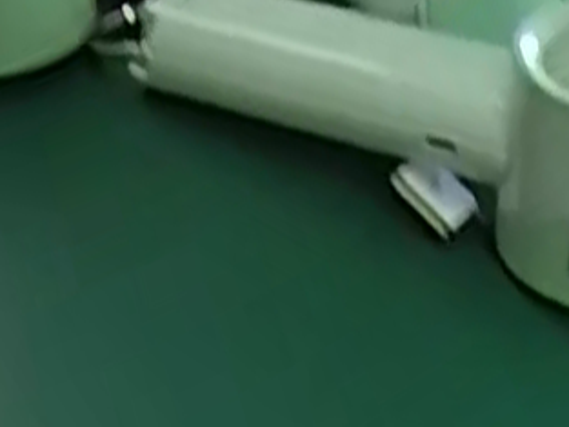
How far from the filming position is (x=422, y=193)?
0.374 metres

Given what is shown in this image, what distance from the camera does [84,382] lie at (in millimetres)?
450

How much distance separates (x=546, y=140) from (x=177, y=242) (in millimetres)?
123

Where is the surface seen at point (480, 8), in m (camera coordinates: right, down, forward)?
(0.055, -0.057, 0.404)

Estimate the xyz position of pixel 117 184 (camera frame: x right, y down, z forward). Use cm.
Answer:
(-4.8, -0.8, 40.8)

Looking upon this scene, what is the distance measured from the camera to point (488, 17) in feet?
1.331

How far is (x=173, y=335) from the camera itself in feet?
1.420

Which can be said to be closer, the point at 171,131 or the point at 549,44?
the point at 549,44

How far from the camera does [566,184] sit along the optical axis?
344 mm

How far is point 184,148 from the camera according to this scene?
1.314 feet

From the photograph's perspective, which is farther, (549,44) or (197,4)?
(197,4)

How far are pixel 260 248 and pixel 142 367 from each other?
0.059m

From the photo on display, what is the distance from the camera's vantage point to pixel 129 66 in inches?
15.97

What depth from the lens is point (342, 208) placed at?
0.404 m

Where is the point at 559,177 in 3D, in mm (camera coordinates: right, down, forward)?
(66, -9, 345)

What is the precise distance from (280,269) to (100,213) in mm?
57

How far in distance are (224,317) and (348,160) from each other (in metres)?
0.069

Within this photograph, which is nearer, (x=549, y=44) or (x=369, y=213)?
(x=549, y=44)

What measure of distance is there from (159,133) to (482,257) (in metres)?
0.097

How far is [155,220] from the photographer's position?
0.415m

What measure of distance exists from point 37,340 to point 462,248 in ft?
0.452
